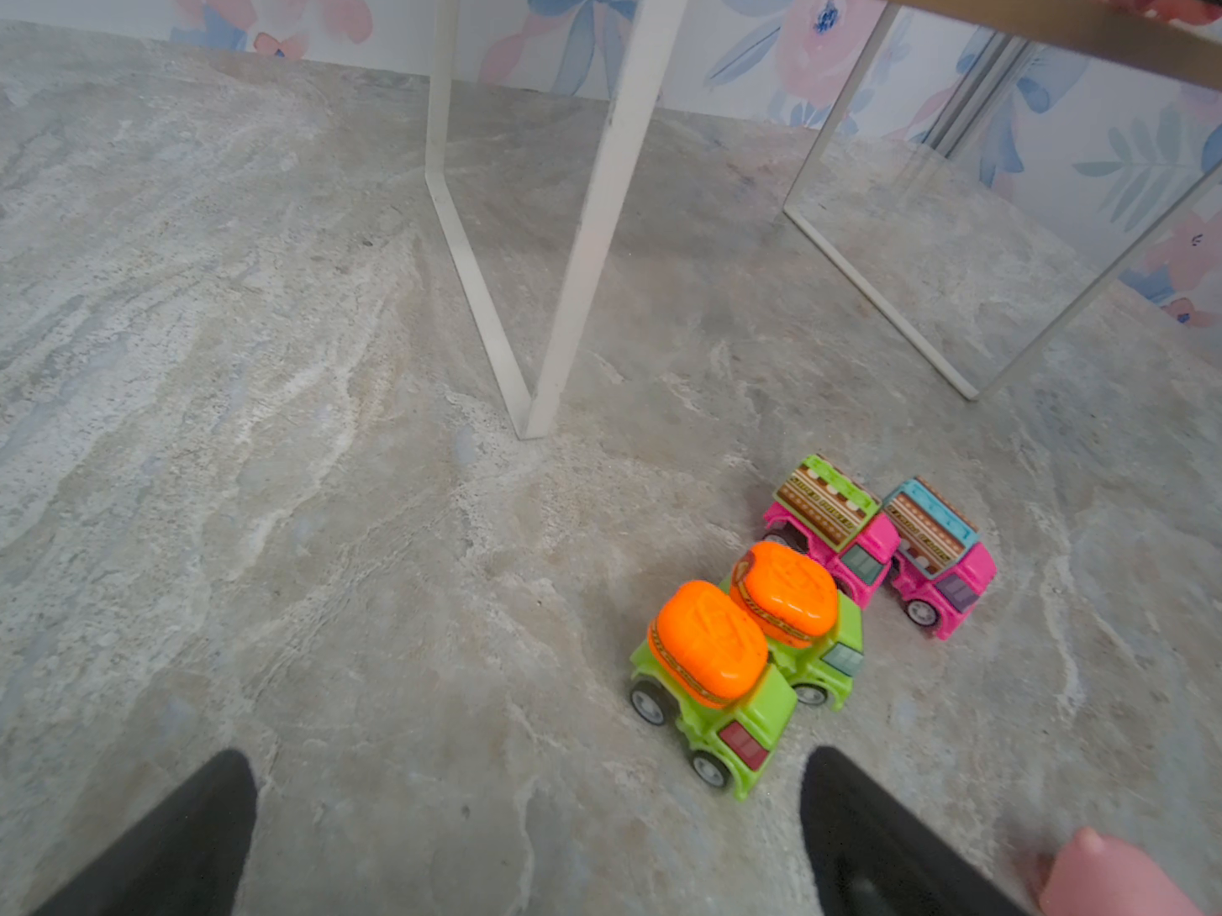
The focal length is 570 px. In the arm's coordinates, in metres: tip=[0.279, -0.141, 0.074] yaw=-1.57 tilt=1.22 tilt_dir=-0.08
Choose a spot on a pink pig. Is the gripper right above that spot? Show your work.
Pink pig: pixel (1109, 897)
Spot straight below the gripper: (470, 859)
Error right in the picture ≈ 0.173 m
Error up in the picture ≈ -0.007 m
Picture right, in the arm's axes = (cos(yaw), sin(yaw)) = (cos(-1.57), sin(-1.57)) = (0.001, -1.000)
Picture up, in the arm's axes = (-sin(yaw), cos(yaw)) = (1.000, 0.001)
Move = error right × picture right + error up × picture up = 0.173 × (0.001, -1.000) + (-0.007) × (1.000, 0.001) = (-0.007, -0.173) m
Goal = tip + move = (0.279, -0.141) + (-0.007, -0.173) = (0.272, -0.314) m
Distance to move = √((-0.007)² + (-0.173)²) = 0.173 m
Lined up (within 0.02 m)? 0.173 ≥ 0.02, so no
